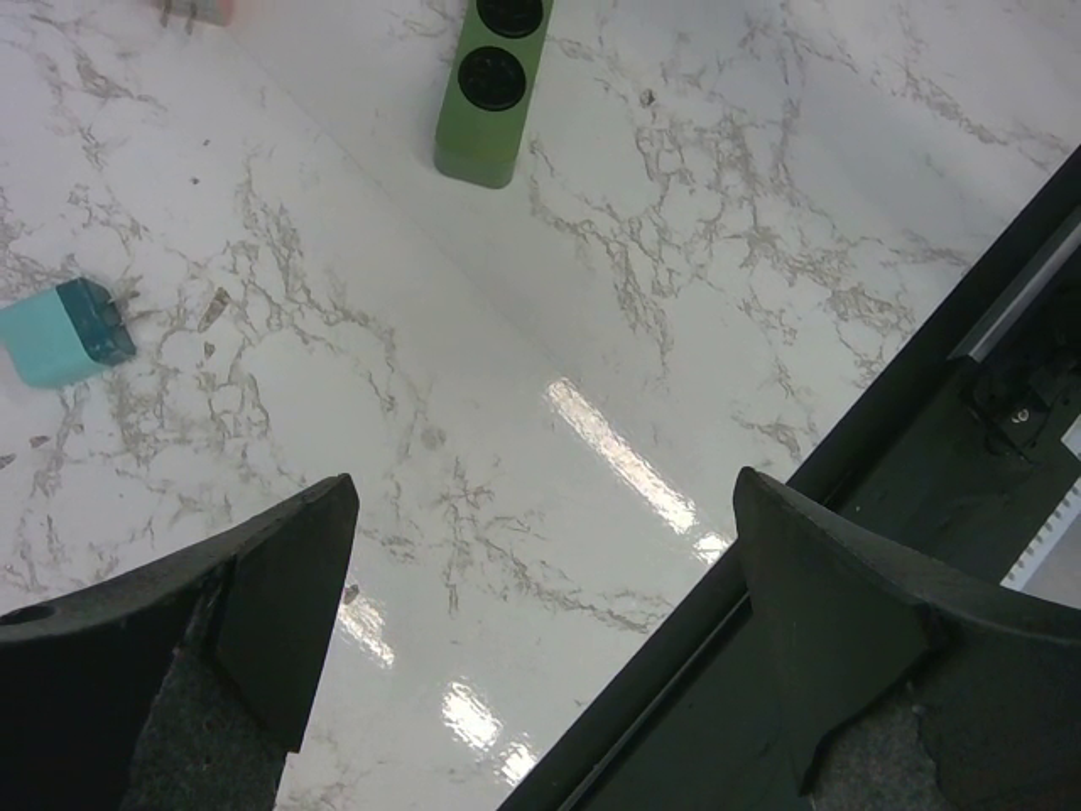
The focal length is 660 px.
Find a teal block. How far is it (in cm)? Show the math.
Position in the image: (65, 332)
Edges: (44, 291), (83, 379)
Apparent size = sqrt((83 - 44)^2 + (379 - 291)^2) = 96 px
Actual size ≈ 4.4 cm
Distance from the camera = focal length * actual size / apparent size = 660 * 4.4 / 96 = 30.3 cm
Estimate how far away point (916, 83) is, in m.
0.446
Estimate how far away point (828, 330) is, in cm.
41.7
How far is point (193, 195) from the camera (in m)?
0.354
